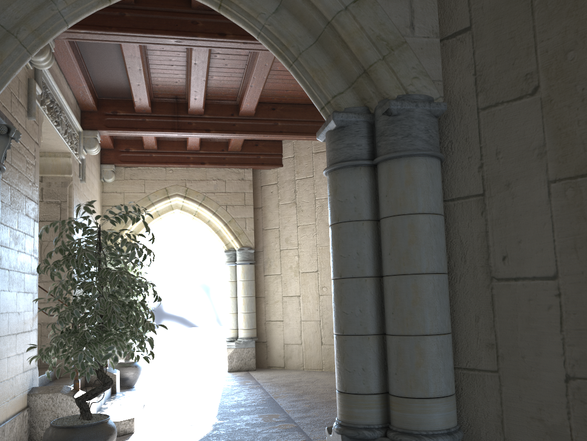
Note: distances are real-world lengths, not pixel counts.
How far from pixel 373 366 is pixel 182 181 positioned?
19.9ft

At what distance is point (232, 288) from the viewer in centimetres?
780

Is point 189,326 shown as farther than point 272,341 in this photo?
Yes

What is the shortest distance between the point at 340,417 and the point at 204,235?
7.63 m

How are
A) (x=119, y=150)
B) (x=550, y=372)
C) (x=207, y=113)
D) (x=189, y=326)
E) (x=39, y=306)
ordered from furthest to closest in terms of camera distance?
(x=189, y=326) → (x=119, y=150) → (x=207, y=113) → (x=39, y=306) → (x=550, y=372)

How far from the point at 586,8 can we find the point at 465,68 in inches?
18.5

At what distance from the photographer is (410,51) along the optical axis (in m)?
2.21

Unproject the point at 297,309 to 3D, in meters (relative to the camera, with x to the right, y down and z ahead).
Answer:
(0.06, 1.26, 7.56)

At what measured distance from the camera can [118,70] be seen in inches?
213

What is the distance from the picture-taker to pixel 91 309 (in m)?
2.99

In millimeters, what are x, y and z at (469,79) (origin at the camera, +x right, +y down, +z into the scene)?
(708, -566, 2197)

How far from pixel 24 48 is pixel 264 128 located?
14.5 feet

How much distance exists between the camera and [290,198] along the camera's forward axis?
7.83m

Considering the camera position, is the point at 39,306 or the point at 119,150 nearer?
the point at 39,306

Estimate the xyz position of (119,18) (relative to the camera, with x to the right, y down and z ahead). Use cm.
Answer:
(-126, -146, 395)

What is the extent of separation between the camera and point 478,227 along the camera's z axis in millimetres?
2110

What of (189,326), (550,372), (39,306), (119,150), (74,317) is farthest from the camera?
(189,326)

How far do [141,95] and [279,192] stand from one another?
281cm

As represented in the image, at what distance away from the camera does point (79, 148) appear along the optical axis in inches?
228

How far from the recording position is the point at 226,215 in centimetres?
781

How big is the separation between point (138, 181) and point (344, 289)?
601cm

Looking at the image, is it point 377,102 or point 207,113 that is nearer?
point 377,102

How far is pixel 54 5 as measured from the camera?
210 cm
